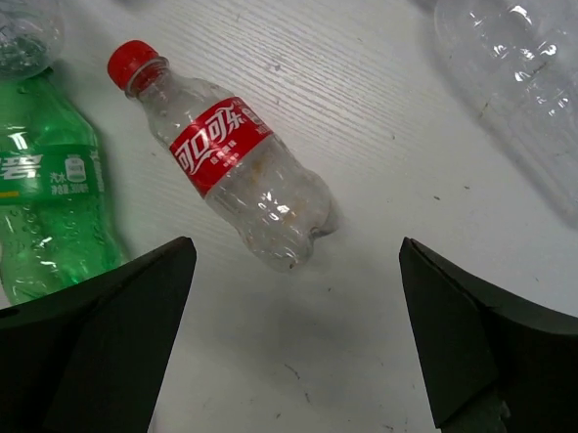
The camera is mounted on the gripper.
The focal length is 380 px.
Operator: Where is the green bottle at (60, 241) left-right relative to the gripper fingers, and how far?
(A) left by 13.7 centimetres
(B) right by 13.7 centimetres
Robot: (A)
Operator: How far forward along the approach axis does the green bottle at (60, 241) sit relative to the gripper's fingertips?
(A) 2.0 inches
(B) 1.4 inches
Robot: (B)
